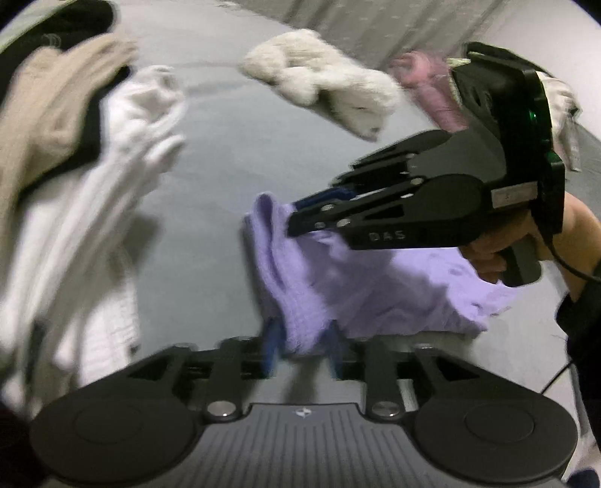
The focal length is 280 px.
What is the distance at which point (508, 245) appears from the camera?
14.6 centimetres

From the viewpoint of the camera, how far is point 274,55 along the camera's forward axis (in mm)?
390

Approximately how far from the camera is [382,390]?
0.212ft

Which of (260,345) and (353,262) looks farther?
(353,262)

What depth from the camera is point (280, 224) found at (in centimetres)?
20.2

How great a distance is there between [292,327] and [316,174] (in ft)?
0.662

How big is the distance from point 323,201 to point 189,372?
0.155 metres

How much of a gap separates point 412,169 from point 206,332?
0.163 meters

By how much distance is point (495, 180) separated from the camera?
0.114m

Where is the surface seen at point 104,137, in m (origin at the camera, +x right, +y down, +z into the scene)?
(-0.072, -0.044, 0.075)

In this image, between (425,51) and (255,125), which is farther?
(425,51)

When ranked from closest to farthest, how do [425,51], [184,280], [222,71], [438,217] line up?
[438,217] → [184,280] → [222,71] → [425,51]

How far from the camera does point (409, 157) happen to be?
0.178m

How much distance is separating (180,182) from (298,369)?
16.4 centimetres

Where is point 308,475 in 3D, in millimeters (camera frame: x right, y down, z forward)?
(1, 39, 38)

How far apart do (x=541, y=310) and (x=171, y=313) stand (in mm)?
891

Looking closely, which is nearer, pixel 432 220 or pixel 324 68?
pixel 432 220

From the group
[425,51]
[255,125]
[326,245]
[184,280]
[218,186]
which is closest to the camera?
[184,280]

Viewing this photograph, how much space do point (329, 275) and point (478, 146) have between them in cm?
13.2

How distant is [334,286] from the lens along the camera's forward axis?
19.3 cm

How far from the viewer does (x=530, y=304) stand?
53.5 centimetres

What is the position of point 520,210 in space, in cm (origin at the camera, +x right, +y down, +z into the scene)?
(13.0, -2.9, 12.9)

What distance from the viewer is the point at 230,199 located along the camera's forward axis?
219 millimetres
